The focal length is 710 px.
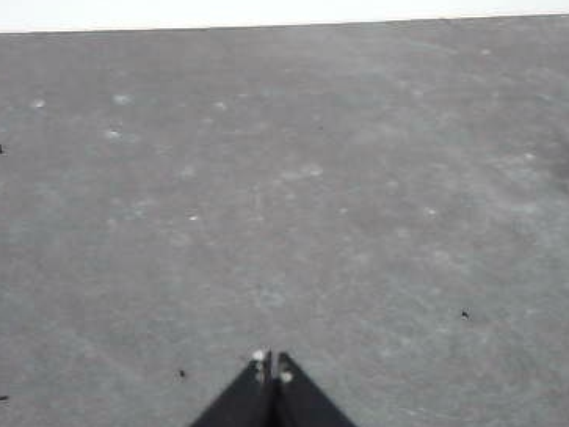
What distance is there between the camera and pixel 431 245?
41.6 cm

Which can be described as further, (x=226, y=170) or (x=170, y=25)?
(x=170, y=25)

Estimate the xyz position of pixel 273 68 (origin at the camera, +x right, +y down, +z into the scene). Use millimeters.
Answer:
(-11, -138, 680)

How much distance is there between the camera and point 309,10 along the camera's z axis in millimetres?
824

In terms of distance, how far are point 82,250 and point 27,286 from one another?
0.133 ft

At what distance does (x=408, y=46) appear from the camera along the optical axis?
773 millimetres

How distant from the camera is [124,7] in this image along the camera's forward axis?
2.479ft

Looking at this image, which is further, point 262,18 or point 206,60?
point 262,18

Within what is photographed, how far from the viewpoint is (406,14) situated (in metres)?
0.867

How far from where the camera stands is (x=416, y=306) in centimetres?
36.1

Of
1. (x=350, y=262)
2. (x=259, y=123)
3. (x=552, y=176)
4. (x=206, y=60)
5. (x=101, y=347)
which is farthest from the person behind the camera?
(x=206, y=60)

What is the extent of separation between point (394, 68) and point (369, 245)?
0.339 m

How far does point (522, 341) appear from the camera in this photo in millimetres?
343

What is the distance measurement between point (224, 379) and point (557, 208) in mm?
270

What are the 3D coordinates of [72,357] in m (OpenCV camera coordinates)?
(-0.094, 0.064, 0.313)

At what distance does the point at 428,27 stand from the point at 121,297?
610 millimetres

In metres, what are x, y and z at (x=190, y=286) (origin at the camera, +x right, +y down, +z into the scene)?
(-0.048, 0.038, 0.364)

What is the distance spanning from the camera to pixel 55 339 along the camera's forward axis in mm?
322

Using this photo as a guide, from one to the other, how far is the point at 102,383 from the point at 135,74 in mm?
396

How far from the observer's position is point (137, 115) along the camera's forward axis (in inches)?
22.00

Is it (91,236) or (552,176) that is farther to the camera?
(552,176)

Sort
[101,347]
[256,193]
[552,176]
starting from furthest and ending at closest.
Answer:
[552,176], [256,193], [101,347]

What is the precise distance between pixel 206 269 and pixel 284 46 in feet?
1.378
